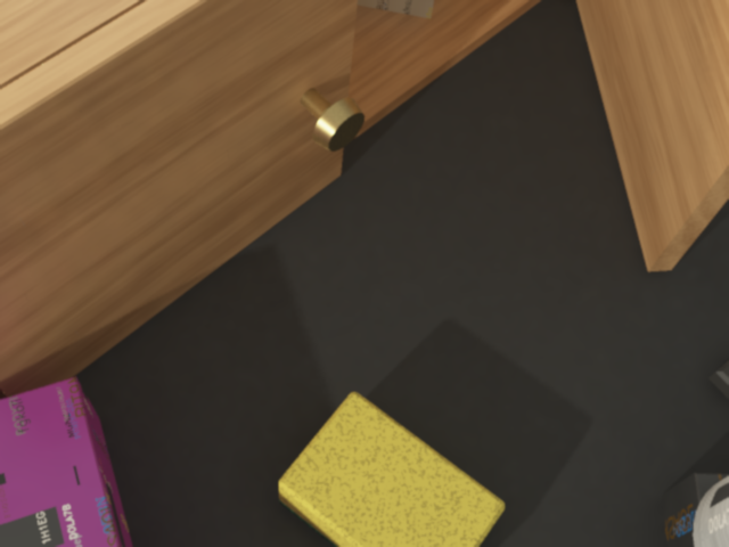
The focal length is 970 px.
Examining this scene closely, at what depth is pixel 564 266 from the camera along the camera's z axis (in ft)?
1.841

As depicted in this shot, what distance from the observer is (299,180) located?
1.759ft

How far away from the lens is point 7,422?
43.2 centimetres

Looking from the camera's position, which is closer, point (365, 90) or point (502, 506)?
point (502, 506)

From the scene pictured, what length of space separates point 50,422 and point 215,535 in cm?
10.3

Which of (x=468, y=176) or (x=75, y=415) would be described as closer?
(x=75, y=415)

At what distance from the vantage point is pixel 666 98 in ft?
1.707

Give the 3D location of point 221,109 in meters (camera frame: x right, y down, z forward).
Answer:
(-0.063, -0.072, 0.423)

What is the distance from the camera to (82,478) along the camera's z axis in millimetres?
424

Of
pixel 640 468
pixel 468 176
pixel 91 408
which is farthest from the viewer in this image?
pixel 468 176

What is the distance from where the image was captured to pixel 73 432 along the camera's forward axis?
1.418 feet

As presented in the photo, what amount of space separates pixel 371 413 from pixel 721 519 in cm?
16.5

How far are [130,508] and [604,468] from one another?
245 mm

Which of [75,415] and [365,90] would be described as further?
[365,90]

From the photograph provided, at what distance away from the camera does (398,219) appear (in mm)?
567

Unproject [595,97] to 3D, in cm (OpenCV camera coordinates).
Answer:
(14.7, -11.2, 61.7)

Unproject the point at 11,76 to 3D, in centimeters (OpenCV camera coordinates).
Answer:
(-12.3, -6.9, 33.7)

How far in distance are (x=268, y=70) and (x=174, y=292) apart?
0.151m

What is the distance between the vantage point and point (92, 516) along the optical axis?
1.366 feet

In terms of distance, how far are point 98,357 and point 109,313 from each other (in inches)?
1.50

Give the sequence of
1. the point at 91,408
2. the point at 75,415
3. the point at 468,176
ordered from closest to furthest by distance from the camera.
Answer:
the point at 75,415 → the point at 91,408 → the point at 468,176

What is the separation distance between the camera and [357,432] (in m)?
0.470

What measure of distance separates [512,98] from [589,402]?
7.99 inches
